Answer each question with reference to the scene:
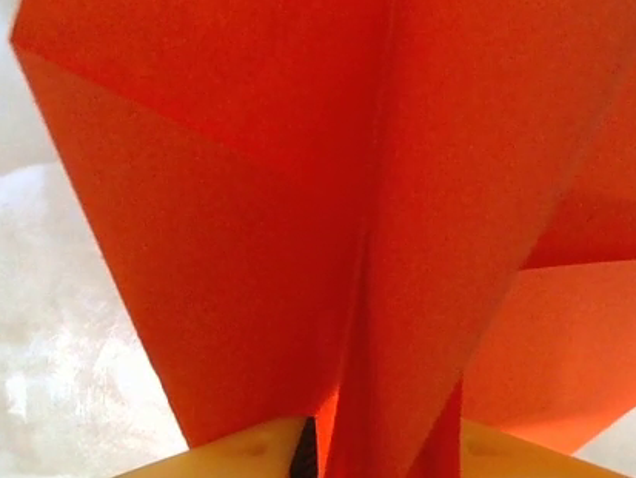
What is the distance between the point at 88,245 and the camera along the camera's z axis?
0.326ft

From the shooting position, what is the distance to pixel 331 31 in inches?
2.95

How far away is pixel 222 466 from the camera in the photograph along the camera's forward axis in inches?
2.98

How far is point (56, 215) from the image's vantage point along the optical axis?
97mm

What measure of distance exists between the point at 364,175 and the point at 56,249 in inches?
2.04

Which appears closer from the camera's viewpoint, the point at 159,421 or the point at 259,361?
the point at 259,361

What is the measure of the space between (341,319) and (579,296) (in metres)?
0.04

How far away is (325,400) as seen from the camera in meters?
0.09

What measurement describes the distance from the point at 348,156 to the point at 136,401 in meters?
0.06

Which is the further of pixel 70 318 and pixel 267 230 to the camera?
pixel 70 318

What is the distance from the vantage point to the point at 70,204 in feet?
0.32

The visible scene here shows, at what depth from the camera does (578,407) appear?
10.1cm

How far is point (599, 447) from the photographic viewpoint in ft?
0.35

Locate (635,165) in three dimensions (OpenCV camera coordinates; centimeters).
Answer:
(4.7, -1.1, 8.5)

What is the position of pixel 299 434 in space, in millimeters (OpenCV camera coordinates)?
(-2, 27, 86)

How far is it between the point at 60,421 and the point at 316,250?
6.2 cm
